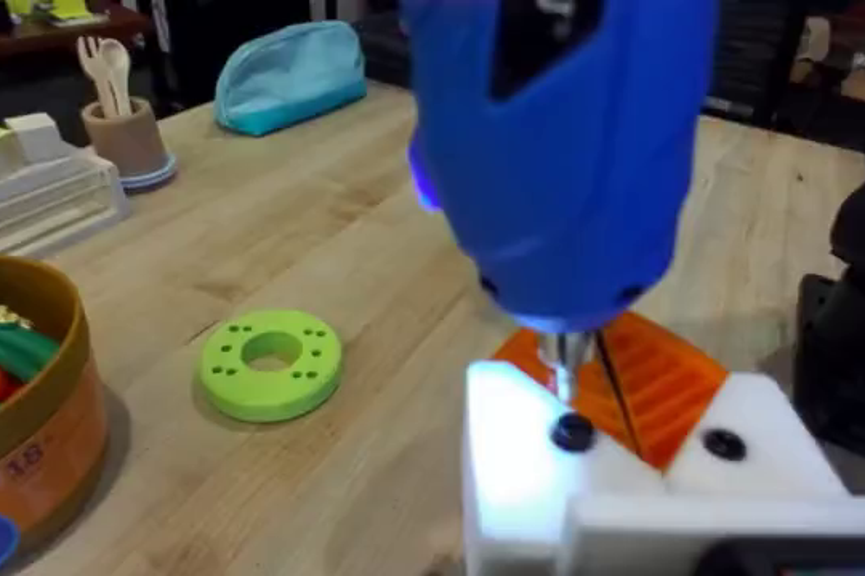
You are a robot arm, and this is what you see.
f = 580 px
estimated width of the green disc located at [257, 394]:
84 mm.
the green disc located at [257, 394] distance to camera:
345 mm.
